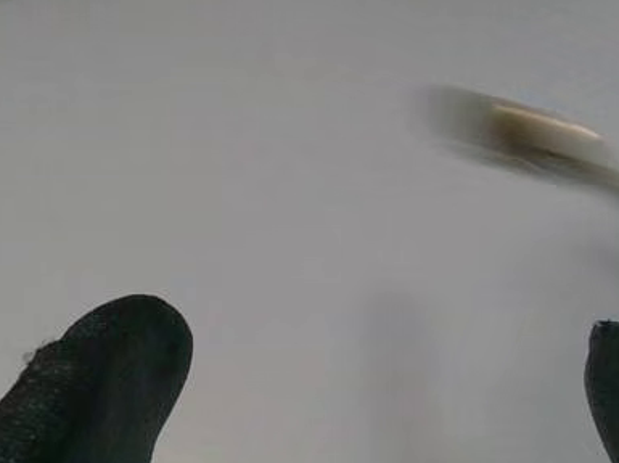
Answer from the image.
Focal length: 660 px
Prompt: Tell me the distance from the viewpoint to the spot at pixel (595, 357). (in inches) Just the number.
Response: 3.8

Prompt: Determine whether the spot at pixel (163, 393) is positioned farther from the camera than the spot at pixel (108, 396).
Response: Yes.

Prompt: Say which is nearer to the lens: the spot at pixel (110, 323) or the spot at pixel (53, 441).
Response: spot at pixel (53, 441)

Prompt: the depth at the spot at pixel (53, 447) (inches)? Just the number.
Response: 2.5

